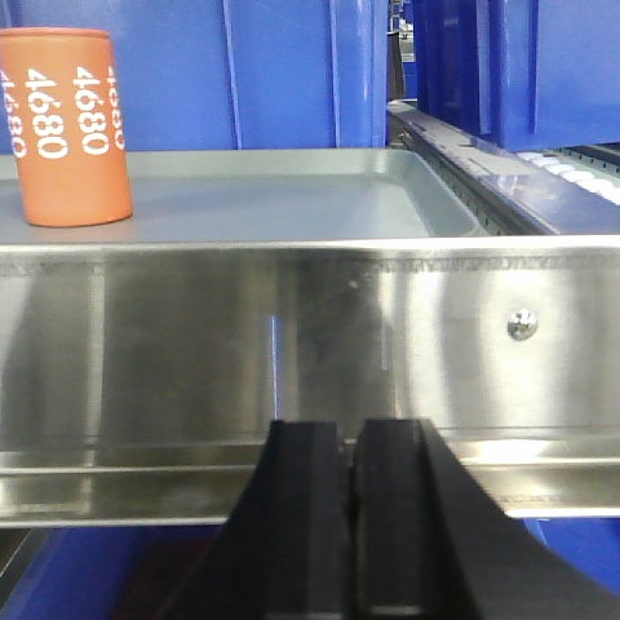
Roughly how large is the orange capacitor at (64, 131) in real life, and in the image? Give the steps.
Real span: about 8.3 cm
Opposite edges: (51, 28), (76, 226)
Apparent span = sqrt((76 - 51)^2 + (226 - 28)^2) = 200 px
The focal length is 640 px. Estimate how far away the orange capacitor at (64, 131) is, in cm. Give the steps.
Depth = focal length * real span / apparent span = 640 * 8.3 / 200 = 26.6 cm
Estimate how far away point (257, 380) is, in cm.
19.9
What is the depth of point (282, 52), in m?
0.424
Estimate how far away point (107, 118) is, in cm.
28.5
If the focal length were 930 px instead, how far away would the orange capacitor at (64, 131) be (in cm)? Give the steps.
Depth = focal length * real span / apparent span = 930 * 8.3 / 200 = 38.6 cm
